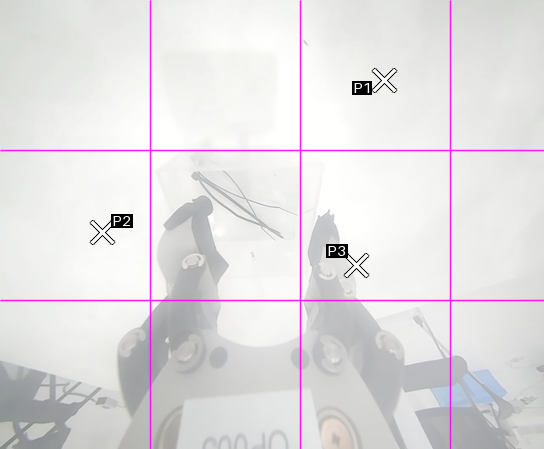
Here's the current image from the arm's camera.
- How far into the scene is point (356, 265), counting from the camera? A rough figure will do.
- 8 inches, roughly.
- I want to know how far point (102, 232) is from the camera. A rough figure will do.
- 7 inches, roughly.
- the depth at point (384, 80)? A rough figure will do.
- About 5 inches.
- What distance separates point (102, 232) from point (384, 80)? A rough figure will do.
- Just about 10 inches.
